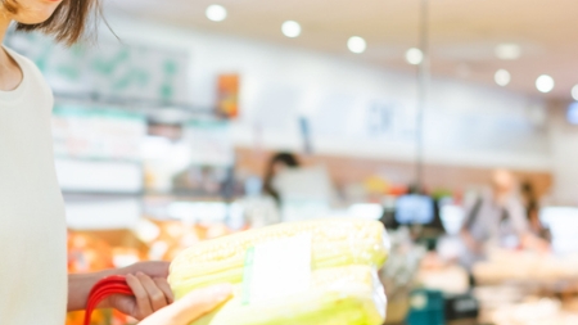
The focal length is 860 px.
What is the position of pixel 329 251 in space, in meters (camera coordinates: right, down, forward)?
(0.04, 0.10, 0.99)

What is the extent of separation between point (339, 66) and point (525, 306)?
475 centimetres

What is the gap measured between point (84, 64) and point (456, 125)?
6833 millimetres

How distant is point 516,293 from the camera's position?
7.04 meters

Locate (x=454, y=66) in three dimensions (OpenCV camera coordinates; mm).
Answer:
(2073, -1231, 11164)

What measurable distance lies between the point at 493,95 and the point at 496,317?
798 centimetres

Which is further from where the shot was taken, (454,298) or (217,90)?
(217,90)

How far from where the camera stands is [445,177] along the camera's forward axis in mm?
12465

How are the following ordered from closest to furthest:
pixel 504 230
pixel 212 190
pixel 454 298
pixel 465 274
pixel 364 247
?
1. pixel 364 247
2. pixel 454 298
3. pixel 465 274
4. pixel 212 190
5. pixel 504 230

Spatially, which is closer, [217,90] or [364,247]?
[364,247]

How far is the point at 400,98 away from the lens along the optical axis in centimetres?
1147

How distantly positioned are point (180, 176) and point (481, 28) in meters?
3.49

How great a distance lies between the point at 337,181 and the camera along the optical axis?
10.5m

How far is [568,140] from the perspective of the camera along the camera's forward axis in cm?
1513

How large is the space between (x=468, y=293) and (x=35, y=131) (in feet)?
13.4

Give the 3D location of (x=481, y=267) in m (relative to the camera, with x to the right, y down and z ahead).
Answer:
(1.64, 0.90, 7.67)

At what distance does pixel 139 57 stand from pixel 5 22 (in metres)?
6.45

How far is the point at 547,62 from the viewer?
11.1 m

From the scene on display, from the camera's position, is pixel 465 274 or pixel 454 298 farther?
pixel 465 274

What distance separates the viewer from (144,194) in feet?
23.5

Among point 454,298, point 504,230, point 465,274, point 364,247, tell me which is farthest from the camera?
point 504,230

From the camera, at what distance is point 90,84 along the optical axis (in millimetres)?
7232

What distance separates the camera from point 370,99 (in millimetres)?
10904
